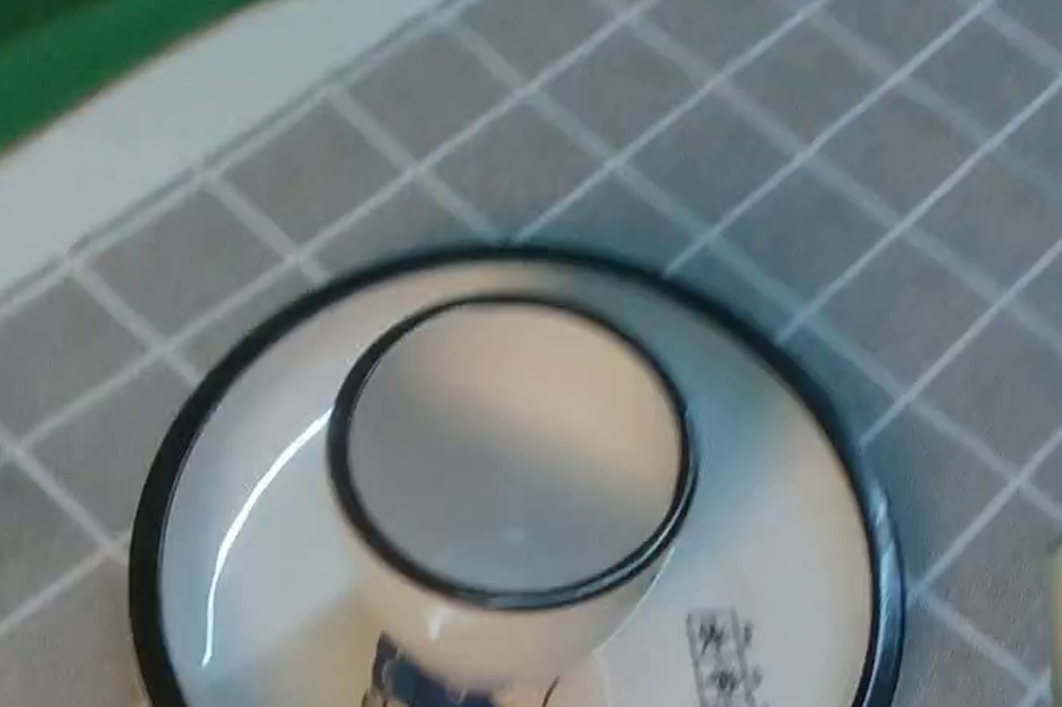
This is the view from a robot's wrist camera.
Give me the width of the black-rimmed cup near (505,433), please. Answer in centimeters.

About 7.4 cm.

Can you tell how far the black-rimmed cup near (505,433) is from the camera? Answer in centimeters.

About 31.2 cm.

